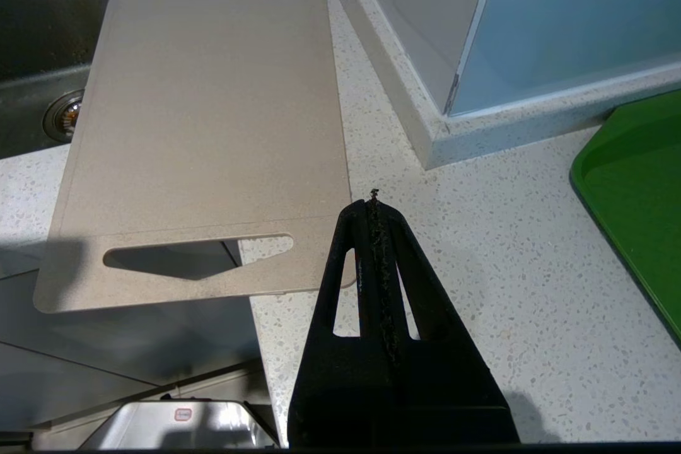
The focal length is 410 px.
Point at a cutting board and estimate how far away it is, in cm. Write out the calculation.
Position in the image: (207, 161)
Endpoints: (69, 156), (345, 156)
Apparent size = 345 - 69 = 276 px
True size ≈ 24.9 cm
Depth = focal length · true size / apparent size = 410 · 24.9 / 276 = 37.0 cm
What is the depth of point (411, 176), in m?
0.35
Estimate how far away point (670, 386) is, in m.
0.26
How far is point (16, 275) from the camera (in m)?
0.36
